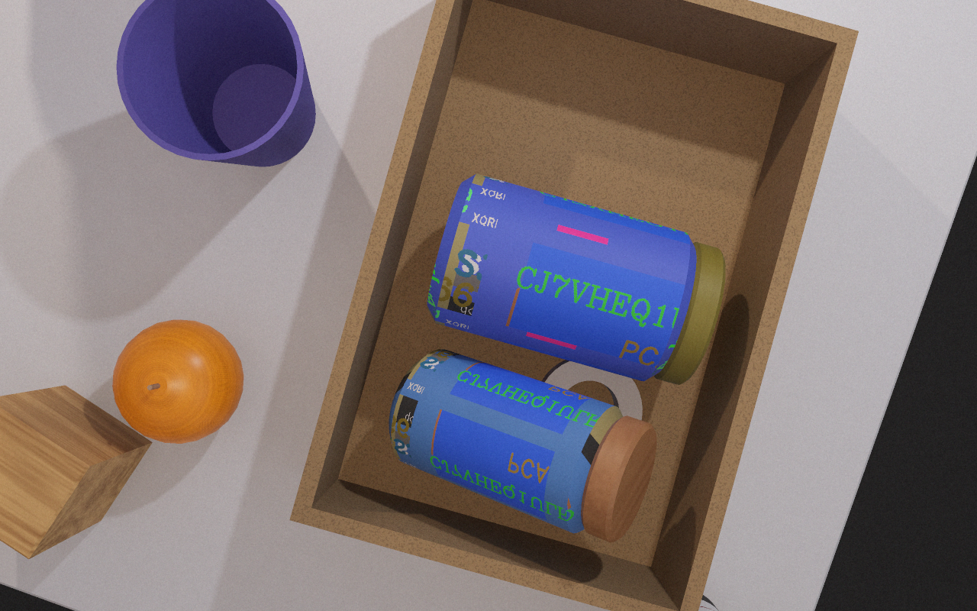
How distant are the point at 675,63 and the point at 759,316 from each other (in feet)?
0.527

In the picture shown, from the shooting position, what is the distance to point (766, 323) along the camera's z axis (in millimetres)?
408

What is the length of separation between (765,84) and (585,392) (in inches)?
7.94

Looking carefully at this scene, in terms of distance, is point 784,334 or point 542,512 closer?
point 542,512

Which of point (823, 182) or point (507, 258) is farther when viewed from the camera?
point (823, 182)

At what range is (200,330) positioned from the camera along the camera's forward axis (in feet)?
1.449

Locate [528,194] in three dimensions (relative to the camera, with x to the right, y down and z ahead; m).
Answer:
(0.020, -0.055, 0.420)

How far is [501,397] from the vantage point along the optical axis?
0.407 m

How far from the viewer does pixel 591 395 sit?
480 mm

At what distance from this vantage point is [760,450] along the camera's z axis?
48.2cm

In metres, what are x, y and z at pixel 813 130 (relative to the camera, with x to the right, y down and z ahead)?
(0.156, -0.084, 0.409)

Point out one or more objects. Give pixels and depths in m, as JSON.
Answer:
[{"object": "block", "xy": [59, 466], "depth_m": 0.404}]

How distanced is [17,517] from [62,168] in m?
0.197

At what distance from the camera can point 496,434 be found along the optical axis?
0.398m

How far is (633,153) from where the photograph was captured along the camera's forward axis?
1.578 feet

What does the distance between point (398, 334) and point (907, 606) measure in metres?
0.997

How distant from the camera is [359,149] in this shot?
484 mm
